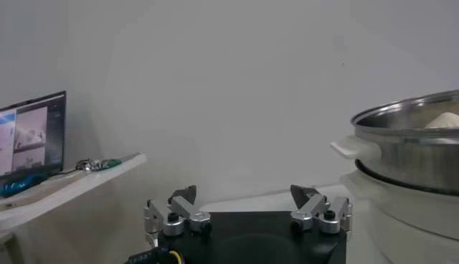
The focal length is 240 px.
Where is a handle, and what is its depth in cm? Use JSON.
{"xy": [354, 148], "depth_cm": 32.4}
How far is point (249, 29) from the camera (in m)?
0.66
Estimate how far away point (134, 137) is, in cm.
79.9
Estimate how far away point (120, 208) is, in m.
0.86
